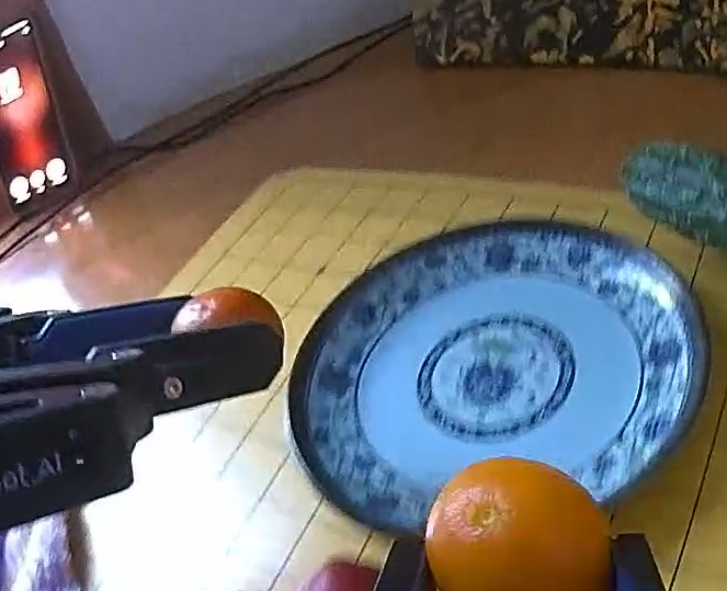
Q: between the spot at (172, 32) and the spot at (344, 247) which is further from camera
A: The spot at (172, 32)
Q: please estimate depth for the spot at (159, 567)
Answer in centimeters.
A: About 22.6 cm
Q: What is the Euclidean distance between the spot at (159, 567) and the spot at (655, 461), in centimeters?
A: About 17.5 cm
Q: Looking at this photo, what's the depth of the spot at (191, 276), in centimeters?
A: About 35.8 cm
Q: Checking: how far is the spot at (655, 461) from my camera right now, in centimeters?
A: About 17.5 cm
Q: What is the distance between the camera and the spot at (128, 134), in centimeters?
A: About 58.9 cm
